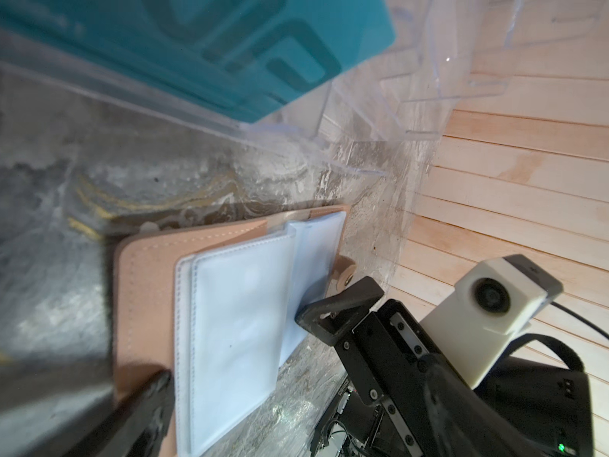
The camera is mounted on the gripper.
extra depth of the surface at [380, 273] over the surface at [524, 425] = 9.9 inches
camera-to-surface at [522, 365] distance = 7.7 inches
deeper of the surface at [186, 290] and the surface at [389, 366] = the surface at [389, 366]
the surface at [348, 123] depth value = 6.4 inches
